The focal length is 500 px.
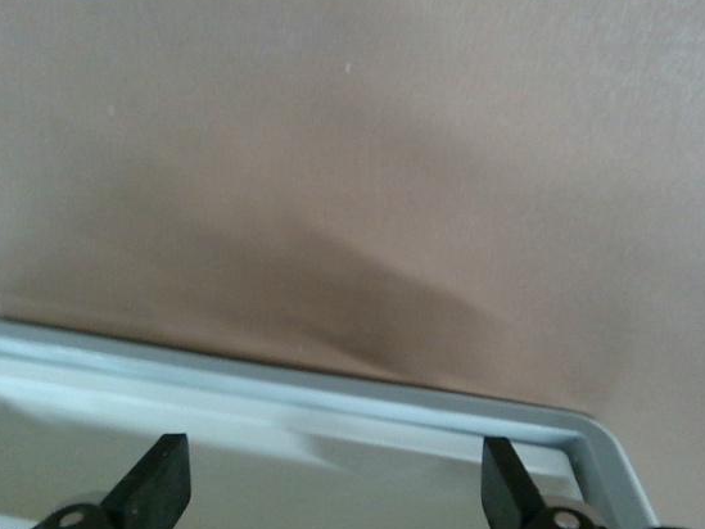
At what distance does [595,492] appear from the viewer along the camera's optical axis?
16.7cm

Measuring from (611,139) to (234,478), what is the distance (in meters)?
0.189

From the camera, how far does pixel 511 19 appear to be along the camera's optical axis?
0.445 ft

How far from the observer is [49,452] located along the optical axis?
0.212m

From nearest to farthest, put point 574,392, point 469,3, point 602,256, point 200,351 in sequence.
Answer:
point 469,3 < point 602,256 < point 574,392 < point 200,351

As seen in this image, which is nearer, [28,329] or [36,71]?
[36,71]

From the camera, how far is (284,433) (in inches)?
7.60

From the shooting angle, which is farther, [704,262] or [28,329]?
[28,329]

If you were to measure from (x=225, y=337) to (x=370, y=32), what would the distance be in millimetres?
126

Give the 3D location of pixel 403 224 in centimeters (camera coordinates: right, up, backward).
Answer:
(1.7, 1.4, -16.7)

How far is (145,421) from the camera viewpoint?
0.643 feet

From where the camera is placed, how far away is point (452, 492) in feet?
0.664

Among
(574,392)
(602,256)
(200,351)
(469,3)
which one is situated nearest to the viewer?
(469,3)

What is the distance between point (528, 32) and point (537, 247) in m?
0.065

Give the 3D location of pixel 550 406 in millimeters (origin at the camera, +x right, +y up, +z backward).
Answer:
(78, -56, -191)

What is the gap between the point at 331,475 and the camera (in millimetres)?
202

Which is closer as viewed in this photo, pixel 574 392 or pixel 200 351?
pixel 574 392

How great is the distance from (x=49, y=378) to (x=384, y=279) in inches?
5.38

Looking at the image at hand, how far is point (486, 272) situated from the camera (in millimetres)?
170

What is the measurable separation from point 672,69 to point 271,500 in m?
0.212

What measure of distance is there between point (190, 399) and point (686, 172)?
0.186m

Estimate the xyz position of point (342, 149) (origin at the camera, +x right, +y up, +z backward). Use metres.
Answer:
(-0.003, 0.037, -0.160)

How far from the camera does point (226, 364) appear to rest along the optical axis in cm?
20.1
